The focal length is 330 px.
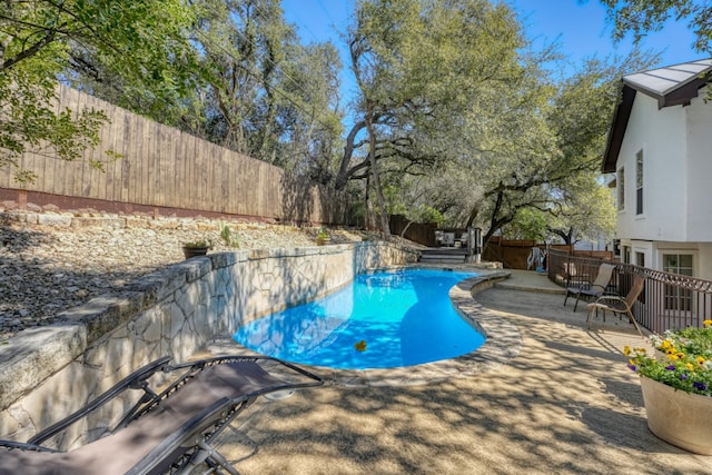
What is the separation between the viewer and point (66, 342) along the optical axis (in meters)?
1.79

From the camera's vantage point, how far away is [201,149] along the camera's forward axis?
817 centimetres

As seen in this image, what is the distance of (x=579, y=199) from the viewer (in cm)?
1561

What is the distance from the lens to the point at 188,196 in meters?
7.70

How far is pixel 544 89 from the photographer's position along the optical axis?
1245 centimetres

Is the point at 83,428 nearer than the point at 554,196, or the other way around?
the point at 83,428

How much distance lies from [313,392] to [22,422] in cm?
189

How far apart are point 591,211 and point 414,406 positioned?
1888 centimetres

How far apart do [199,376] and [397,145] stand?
13.8 metres

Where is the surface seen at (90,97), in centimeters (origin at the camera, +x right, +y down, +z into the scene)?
(-434, -229, 539)

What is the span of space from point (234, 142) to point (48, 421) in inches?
641

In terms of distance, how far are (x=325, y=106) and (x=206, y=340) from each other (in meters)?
15.2

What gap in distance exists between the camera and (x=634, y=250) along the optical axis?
873 centimetres

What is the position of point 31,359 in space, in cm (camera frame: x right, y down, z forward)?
(-152, 57, 155)

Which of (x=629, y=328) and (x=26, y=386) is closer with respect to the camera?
(x=26, y=386)

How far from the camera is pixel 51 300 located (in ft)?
9.52

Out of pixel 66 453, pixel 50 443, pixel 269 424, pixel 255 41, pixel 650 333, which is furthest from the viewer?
pixel 255 41

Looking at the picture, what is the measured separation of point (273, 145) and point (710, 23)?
16230 millimetres

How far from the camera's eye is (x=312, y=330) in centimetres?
613

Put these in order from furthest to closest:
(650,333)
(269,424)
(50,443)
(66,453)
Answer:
1. (650,333)
2. (269,424)
3. (50,443)
4. (66,453)

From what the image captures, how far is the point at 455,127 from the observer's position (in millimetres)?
11367

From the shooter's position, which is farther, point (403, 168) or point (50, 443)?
point (403, 168)

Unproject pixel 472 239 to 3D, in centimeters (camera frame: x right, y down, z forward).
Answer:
(560, 11, 1585)
